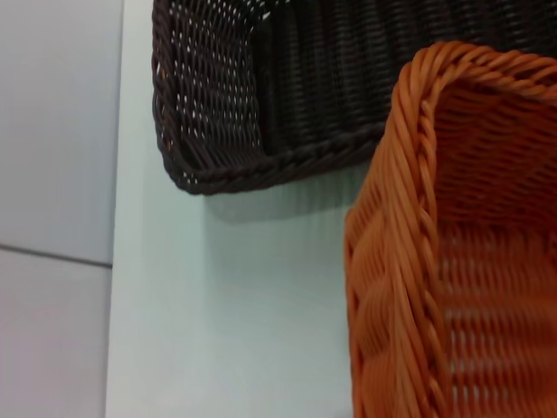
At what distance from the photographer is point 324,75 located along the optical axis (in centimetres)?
41.5

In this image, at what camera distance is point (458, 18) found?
0.37 metres

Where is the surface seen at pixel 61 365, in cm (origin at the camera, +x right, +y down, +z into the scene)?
(-17.1, 12.3, 43.5)

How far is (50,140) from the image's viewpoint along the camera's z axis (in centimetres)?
45.8

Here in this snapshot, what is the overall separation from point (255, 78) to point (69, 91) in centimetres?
17.0

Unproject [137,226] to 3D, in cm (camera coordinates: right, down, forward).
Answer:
(-12.7, 1.6, 49.5)

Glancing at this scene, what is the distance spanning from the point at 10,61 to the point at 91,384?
0.878ft

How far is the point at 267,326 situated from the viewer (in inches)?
15.88

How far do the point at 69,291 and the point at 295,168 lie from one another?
0.791 ft

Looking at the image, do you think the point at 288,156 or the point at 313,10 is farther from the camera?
the point at 313,10

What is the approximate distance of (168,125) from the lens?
1.218 ft

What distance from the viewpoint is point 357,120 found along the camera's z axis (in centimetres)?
39.1

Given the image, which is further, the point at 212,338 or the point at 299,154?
the point at 212,338

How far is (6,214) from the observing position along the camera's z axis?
0.41 metres

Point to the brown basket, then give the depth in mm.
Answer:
(285, 91), 430 mm

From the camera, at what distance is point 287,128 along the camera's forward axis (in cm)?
42.1

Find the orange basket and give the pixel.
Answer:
(456, 252)

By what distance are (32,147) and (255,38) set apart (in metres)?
0.20

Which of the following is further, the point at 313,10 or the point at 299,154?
the point at 313,10
